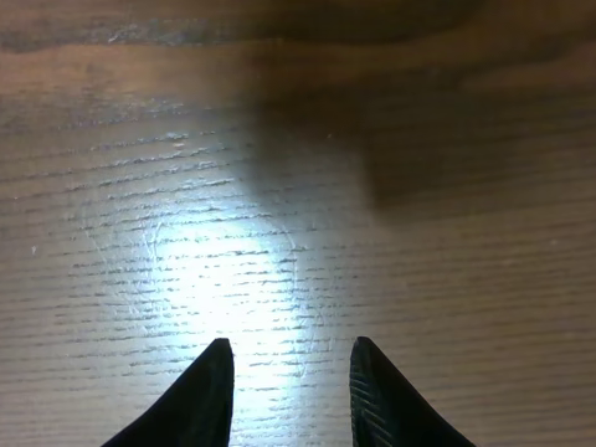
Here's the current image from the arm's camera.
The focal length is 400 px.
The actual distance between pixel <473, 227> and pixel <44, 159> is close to 133 mm.
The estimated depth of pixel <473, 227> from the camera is 128 mm.
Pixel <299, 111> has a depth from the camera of 114 mm.
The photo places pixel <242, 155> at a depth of 118 mm.
